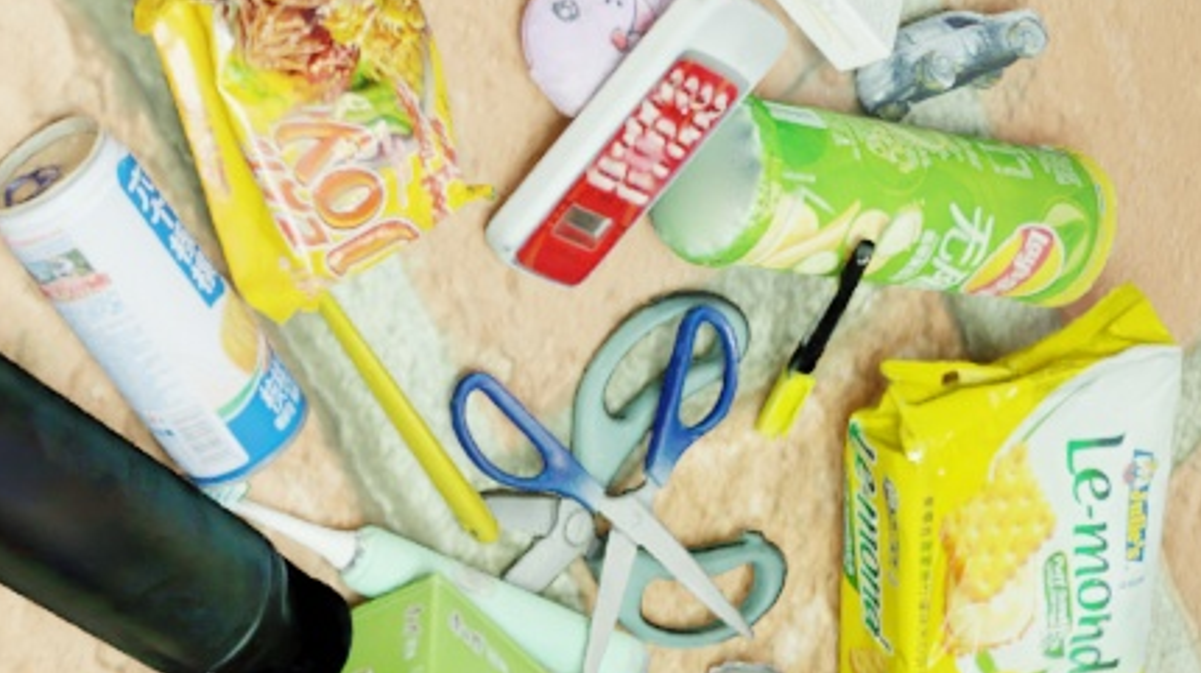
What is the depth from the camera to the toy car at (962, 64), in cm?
109.5
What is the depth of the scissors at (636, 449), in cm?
107.7
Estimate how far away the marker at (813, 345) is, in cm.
106.1
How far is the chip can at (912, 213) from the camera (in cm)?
107.2
